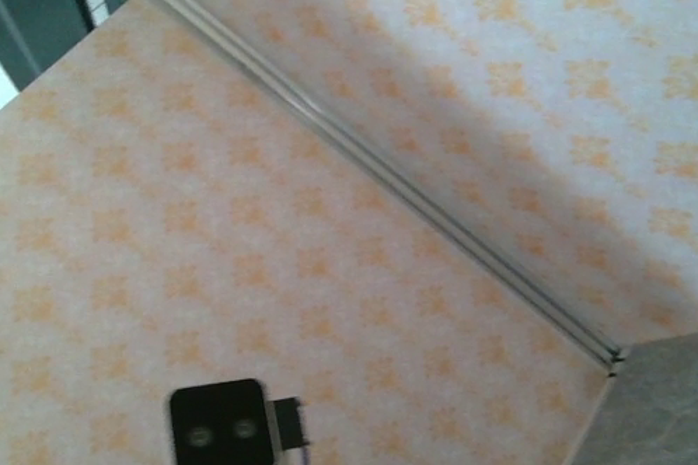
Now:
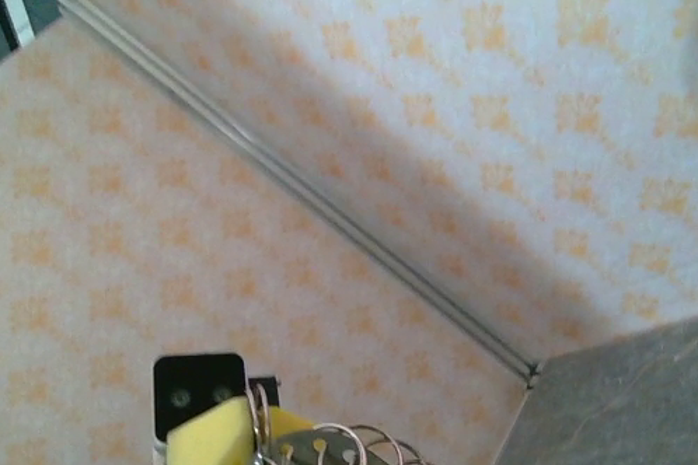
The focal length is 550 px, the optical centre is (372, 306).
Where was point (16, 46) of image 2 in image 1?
[92, 24]
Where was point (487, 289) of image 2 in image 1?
[569, 270]
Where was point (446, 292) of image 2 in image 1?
[524, 272]
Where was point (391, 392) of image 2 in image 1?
[464, 376]
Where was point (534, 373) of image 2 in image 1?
[617, 359]
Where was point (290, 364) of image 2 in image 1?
[362, 345]
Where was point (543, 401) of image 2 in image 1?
[628, 390]
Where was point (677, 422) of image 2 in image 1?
out of view
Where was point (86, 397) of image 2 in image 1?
[163, 374]
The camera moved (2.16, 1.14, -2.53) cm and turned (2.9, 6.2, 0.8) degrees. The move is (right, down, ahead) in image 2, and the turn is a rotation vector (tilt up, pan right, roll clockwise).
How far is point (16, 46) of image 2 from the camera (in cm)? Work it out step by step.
Same point in image 1: (92, 24)
Lens distortion: small
Corrected for the turn = (92, 24) rotated by (-2.9, -6.2, -0.8) degrees = (17, 46)
Shift in x = 17 − 16 = 1 px, too small to triangulate
Depth by eye ≈ 243.7 cm
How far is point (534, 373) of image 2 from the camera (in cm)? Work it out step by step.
Same point in image 1: (617, 359)
Lens distortion: small
Corrected for the turn = (617, 359) rotated by (-2.9, -6.2, -0.8) degrees = (551, 382)
Shift in x = 551 − 534 = 17 px
Pixels from centre = 551 − 372 = 179 px
Depth = (focal length × move right − pixels from centre × move ahead) / shift = (550 × 2.16 − 179 × (-2.53)) / 17 = (1188 − (-452.87)) / 17 = 1640.87 / 17 = 96.5 cm
